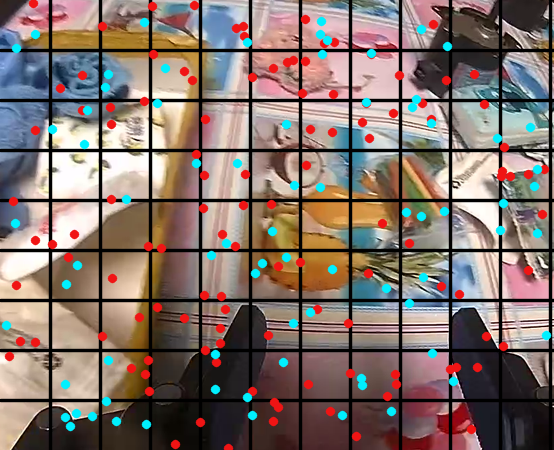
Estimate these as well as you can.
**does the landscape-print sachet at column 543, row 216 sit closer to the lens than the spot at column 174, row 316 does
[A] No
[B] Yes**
A

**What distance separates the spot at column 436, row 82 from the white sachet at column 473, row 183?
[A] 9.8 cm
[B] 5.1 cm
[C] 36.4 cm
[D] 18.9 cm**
A

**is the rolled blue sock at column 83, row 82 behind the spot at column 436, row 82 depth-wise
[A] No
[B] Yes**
A

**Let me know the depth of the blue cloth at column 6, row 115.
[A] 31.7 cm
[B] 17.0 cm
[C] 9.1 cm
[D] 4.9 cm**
B

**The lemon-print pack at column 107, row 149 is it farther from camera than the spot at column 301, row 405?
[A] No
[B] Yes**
B

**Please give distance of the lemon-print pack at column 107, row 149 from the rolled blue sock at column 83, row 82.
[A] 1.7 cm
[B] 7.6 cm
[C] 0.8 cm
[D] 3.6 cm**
D

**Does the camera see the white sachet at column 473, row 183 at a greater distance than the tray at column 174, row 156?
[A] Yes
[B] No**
A

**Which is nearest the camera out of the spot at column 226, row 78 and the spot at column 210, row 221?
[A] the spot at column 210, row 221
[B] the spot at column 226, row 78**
A

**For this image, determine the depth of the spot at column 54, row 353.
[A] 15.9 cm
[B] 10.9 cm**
B

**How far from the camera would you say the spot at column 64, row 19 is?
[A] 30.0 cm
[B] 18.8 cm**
A

